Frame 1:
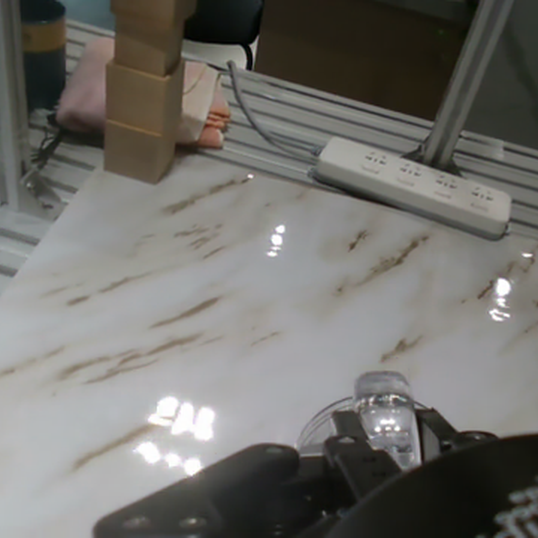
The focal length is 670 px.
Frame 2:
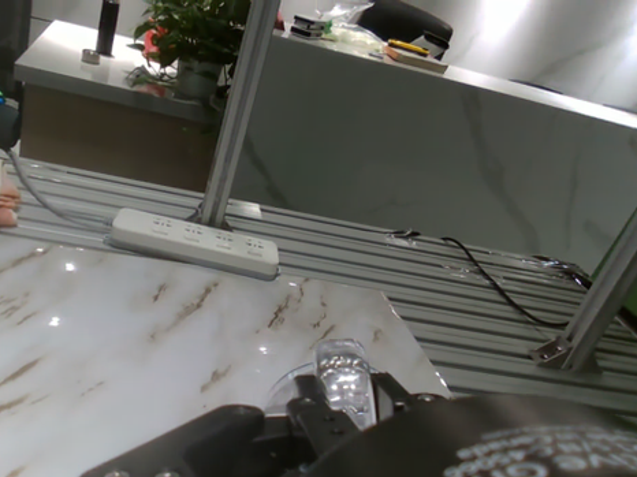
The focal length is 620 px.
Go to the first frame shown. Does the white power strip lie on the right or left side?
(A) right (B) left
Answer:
A
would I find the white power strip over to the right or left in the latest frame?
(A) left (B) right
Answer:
A
